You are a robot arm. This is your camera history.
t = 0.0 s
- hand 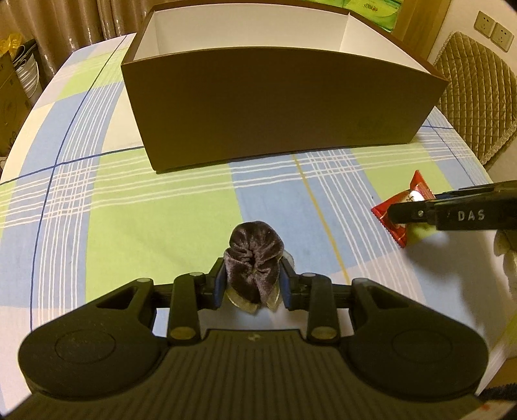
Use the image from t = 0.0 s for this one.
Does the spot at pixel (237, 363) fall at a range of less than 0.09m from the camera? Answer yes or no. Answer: yes
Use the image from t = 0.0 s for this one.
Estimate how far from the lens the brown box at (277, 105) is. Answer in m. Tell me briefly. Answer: 0.193m, roughly.
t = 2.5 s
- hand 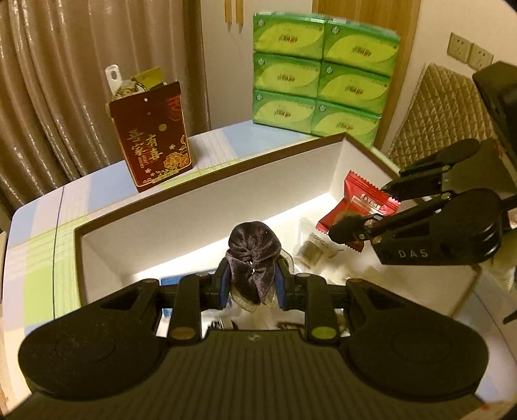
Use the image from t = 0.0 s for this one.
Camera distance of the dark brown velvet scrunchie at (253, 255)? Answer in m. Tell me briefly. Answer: Somewhere near 0.151m.
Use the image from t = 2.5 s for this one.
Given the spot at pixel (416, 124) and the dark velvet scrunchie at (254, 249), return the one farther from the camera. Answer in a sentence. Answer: The spot at pixel (416, 124) is deeper.
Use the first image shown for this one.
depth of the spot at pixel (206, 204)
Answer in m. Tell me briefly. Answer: Approximately 0.216m.
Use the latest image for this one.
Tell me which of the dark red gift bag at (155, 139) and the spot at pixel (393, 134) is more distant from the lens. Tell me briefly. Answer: The spot at pixel (393, 134).
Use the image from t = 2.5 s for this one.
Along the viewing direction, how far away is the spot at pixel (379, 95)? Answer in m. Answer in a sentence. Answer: The camera is 0.372m from the spot at pixel (379, 95).
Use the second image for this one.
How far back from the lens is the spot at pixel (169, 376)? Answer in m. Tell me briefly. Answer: About 0.044m from the camera.
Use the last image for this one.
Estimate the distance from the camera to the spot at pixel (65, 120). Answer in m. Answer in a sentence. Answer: The camera is 0.883m from the spot at pixel (65, 120).
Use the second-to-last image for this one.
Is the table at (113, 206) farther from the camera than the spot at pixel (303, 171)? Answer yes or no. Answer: no
